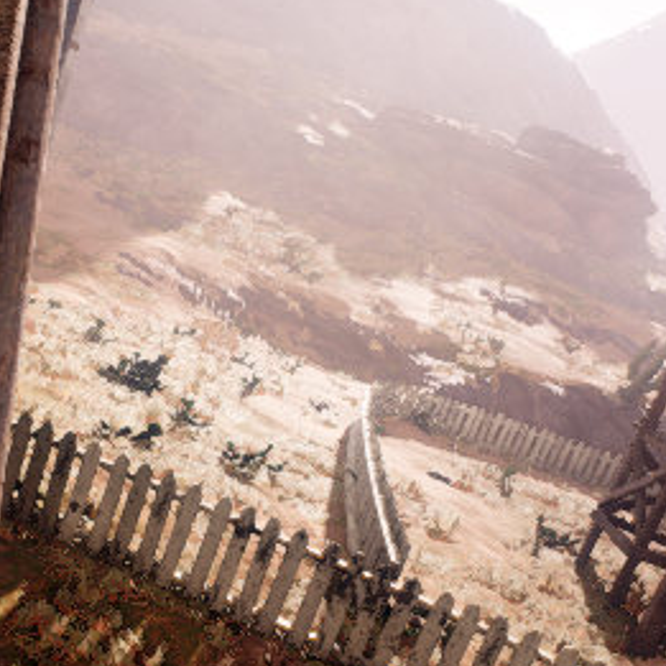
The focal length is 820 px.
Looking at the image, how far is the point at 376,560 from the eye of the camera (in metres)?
8.61

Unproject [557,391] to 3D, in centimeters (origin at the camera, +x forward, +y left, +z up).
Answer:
(2500, -632, -184)

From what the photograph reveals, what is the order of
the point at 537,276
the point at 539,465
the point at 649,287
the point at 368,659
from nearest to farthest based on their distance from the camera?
1. the point at 368,659
2. the point at 539,465
3. the point at 537,276
4. the point at 649,287

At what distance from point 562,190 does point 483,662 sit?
1857 inches

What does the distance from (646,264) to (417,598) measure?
5051 cm

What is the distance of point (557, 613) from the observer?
34.0 ft

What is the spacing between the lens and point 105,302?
2212 cm

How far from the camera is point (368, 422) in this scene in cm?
1405

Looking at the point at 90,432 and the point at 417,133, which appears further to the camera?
the point at 417,133

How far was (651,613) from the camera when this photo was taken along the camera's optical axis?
10.3m

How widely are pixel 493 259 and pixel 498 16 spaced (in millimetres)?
47122

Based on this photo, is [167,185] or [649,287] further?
[649,287]

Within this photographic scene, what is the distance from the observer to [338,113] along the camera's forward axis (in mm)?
54529

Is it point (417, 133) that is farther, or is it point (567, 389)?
point (417, 133)

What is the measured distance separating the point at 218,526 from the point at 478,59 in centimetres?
7333

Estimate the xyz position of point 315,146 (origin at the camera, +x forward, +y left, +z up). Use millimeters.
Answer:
(47163, 1300, 10144)

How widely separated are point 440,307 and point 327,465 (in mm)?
17939

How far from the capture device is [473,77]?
239ft

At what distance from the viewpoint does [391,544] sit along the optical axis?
798 cm

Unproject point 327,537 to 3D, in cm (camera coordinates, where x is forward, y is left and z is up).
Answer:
(1020, 9, -260)

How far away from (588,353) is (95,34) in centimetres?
3503

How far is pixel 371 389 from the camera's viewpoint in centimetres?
1817

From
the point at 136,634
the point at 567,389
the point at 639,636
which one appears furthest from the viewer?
the point at 567,389
